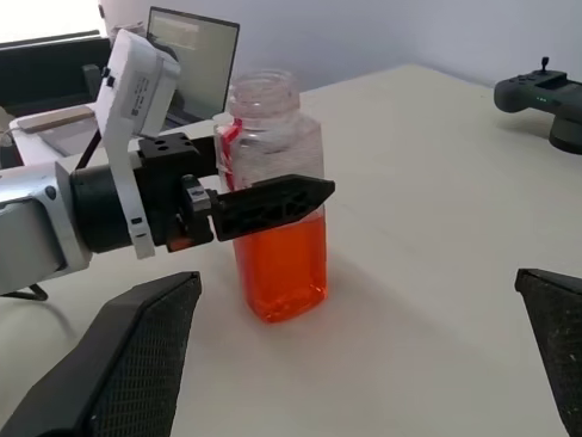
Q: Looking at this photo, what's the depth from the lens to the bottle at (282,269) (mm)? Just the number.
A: 301
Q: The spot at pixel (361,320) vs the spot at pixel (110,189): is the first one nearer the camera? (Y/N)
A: N
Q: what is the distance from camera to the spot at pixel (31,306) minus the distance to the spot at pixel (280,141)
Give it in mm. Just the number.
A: 93
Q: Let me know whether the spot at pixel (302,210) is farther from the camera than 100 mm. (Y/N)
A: Y
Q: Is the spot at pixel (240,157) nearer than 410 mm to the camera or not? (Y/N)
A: Y
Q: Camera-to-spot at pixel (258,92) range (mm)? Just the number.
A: 264
